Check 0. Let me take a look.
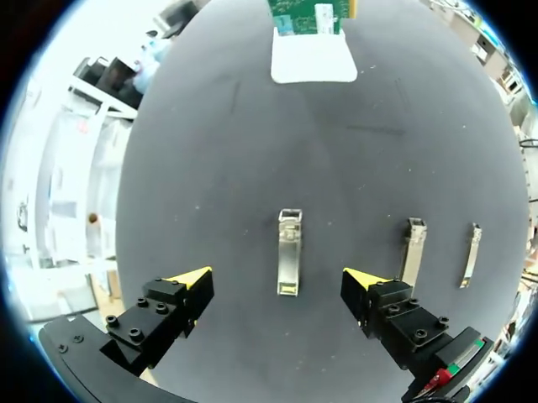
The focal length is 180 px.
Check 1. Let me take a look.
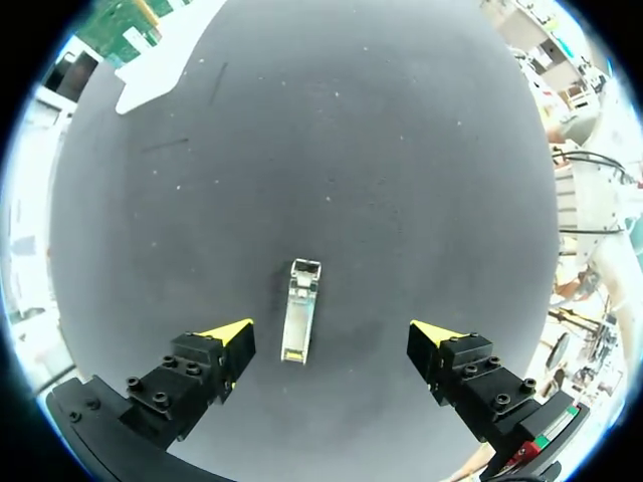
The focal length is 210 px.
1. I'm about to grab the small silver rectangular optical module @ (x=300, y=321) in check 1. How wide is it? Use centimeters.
1.4 cm
